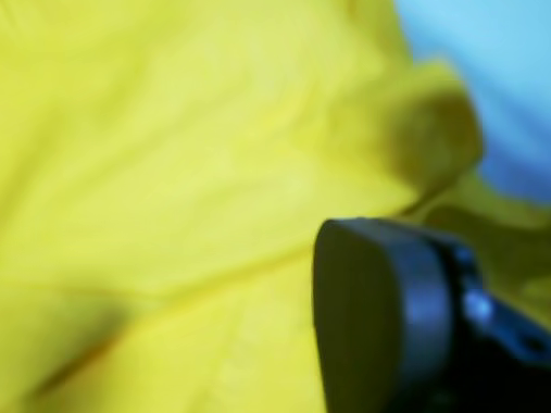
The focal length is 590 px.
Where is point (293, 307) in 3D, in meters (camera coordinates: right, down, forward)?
(0.005, 0.031, 0.184)

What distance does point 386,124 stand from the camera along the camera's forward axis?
21.9cm

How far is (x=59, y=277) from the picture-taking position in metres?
0.15

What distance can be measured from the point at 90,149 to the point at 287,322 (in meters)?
0.08

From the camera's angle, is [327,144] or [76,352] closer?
[76,352]

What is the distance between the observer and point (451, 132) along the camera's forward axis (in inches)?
8.94

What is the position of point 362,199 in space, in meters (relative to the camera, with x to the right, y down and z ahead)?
(0.027, -0.002, 0.206)

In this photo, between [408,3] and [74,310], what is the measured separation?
177 millimetres

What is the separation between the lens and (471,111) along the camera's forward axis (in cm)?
23.2

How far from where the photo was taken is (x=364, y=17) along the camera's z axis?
0.782ft

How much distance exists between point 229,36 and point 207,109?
0.03 metres

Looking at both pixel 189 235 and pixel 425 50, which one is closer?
pixel 189 235

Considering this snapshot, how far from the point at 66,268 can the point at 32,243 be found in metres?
0.01

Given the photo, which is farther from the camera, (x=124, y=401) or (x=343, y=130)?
(x=343, y=130)

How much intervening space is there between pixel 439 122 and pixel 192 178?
0.09 meters

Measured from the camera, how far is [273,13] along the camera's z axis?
0.22 metres

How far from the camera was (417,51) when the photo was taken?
245 millimetres

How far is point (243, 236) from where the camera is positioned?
18.4 cm

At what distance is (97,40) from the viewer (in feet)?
0.61

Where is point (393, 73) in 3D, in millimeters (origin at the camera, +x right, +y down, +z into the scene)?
(40, -47, 232)

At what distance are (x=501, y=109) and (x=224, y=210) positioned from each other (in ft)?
0.41
